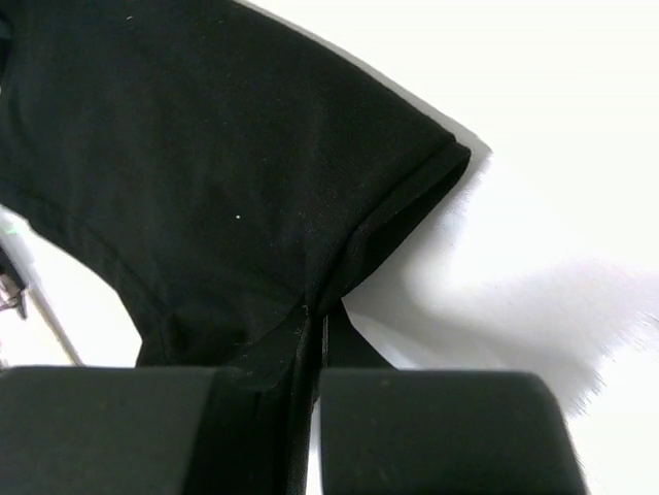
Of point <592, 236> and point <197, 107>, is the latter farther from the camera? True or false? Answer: True.
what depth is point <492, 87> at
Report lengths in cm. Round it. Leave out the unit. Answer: 9
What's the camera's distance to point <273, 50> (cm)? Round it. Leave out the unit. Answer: 13
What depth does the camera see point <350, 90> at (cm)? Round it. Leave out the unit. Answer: 12
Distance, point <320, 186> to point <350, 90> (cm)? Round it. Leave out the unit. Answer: 3
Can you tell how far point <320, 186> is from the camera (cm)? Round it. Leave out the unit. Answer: 12
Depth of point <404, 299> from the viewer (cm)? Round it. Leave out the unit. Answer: 13
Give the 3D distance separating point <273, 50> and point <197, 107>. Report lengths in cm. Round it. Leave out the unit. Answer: 4
